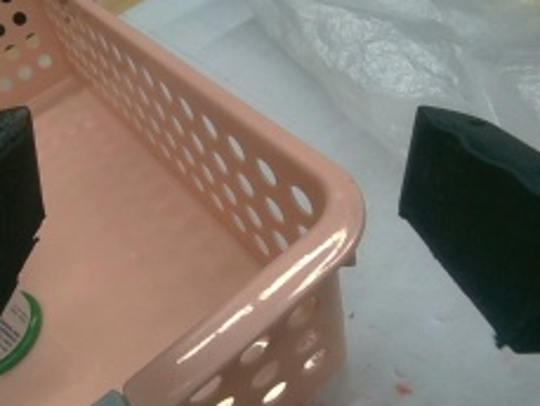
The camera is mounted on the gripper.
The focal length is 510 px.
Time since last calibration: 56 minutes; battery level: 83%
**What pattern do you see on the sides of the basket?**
Rows of oval holes

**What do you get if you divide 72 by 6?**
12

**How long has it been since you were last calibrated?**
It has been 56 minutes since my last calibration.

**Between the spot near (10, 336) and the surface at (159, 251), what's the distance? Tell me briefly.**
Best guess: 6.9cm.

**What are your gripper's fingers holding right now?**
Nothing visible

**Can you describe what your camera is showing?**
Two dark gripper fingers frame a pink plastic basket with a green-rimmed object inside, next to clear plastic on a pale surface.

